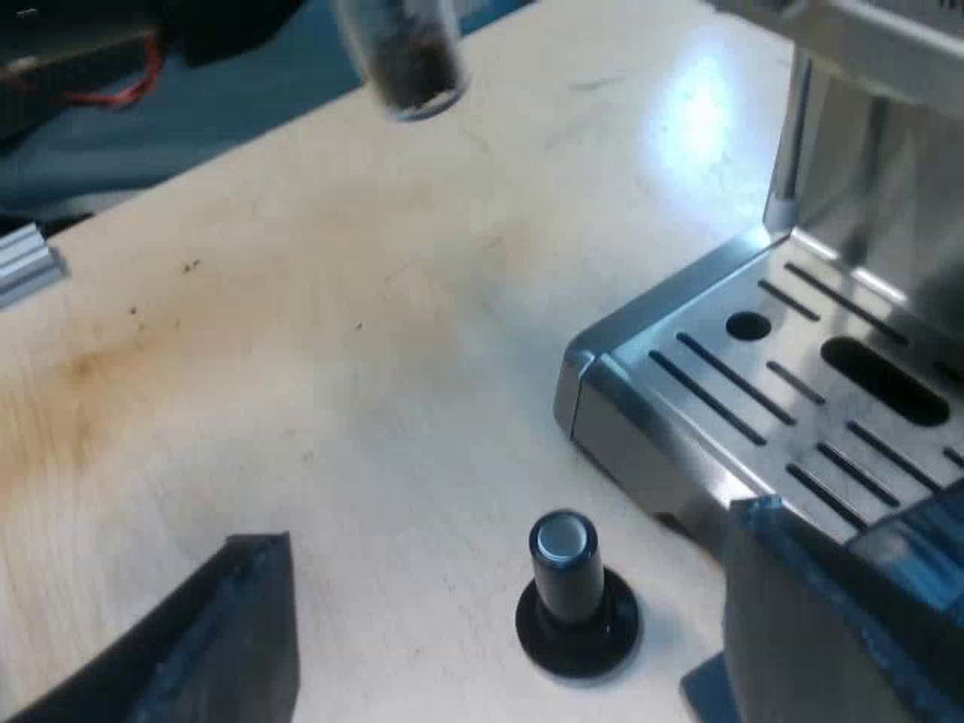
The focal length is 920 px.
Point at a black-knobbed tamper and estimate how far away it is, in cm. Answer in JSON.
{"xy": [573, 595], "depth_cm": 34.0}
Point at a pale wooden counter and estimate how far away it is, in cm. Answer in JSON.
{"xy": [302, 333], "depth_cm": 52.7}
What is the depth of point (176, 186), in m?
0.649
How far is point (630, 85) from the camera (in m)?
0.643
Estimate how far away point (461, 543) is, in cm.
41.7
